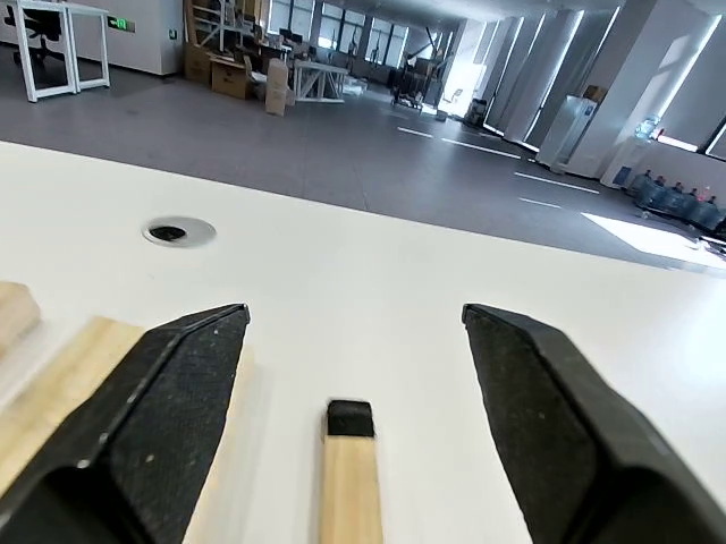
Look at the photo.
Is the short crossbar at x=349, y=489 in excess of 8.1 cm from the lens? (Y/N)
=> Y
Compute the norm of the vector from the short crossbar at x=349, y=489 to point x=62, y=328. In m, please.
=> 0.184 m
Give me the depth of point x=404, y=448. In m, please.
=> 0.186 m
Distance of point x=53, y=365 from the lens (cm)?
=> 15.3 cm
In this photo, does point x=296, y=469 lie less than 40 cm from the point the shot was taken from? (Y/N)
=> Y
